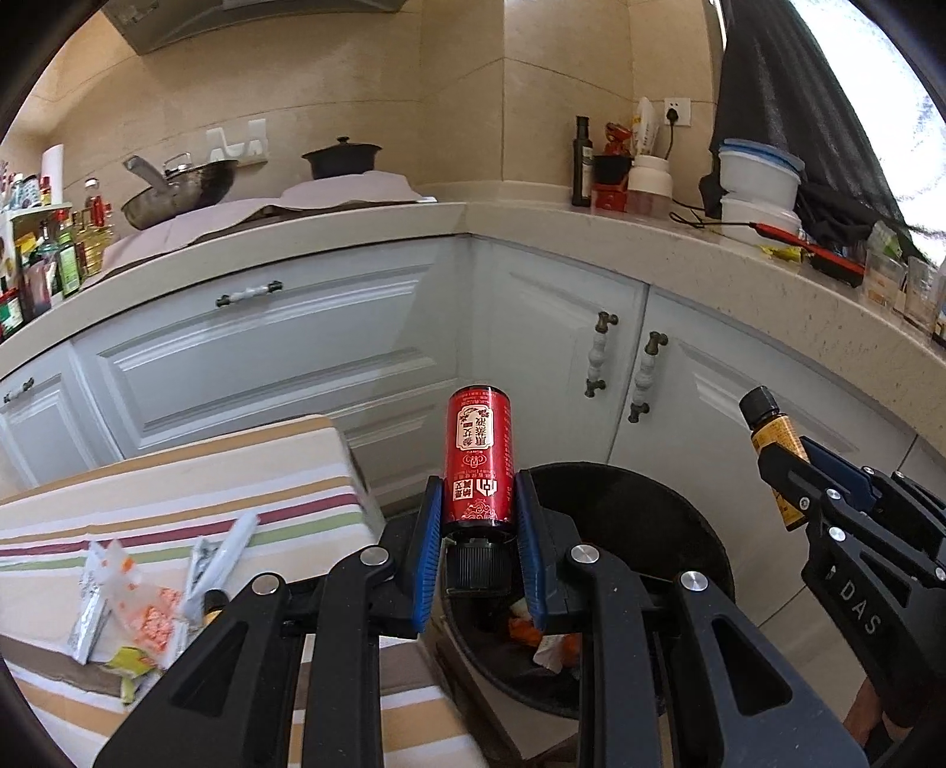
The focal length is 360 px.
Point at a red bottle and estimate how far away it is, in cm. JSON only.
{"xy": [478, 523], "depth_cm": 10.0}
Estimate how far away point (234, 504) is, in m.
0.235
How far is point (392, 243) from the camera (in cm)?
58.5
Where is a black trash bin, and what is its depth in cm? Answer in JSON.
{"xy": [622, 510], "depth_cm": 37.6}
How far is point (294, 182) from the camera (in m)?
0.845
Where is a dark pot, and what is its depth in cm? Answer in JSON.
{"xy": [346, 158], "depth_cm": 66.2}
